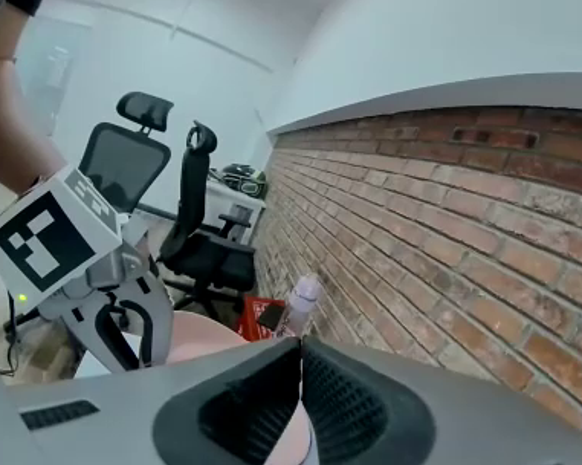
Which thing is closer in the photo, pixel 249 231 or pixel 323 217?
pixel 323 217

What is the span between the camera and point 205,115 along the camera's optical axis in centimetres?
251.6

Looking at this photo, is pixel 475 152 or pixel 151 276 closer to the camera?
pixel 151 276

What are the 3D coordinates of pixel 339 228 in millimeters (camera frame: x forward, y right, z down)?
(928, 199, -15)

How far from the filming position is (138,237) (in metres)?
0.186

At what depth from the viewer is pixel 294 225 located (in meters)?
1.368

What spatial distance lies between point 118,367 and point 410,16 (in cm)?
119.5

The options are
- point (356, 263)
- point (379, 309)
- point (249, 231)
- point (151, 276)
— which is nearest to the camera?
point (151, 276)

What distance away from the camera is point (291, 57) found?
2569mm

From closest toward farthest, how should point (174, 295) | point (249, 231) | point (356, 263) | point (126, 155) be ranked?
1. point (356, 263)
2. point (126, 155)
3. point (174, 295)
4. point (249, 231)

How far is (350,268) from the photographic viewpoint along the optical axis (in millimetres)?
794

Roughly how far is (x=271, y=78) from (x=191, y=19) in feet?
4.259

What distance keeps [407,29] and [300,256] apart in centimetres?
108.1

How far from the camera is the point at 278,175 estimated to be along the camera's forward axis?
6.794 feet

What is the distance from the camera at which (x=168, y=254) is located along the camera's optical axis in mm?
1263

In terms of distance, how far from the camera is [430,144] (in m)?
0.609

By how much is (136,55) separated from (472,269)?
3557 mm

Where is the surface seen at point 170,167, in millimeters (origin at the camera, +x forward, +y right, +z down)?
(2559, -1458, -768)

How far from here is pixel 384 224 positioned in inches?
27.92

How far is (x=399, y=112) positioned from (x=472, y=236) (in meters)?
0.514

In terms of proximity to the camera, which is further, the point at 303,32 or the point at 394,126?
the point at 303,32

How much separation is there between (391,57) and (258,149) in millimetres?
2243

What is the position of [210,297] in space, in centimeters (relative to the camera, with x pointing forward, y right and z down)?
(159.3, -57.8, 46.7)
